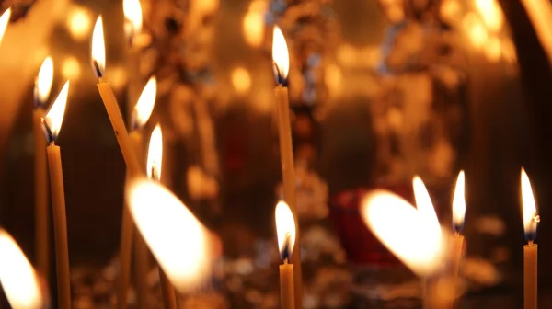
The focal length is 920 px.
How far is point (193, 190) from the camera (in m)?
0.625
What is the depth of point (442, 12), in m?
0.627
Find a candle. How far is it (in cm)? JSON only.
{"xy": [41, 167], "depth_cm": 50.8}
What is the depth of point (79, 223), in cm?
61.9
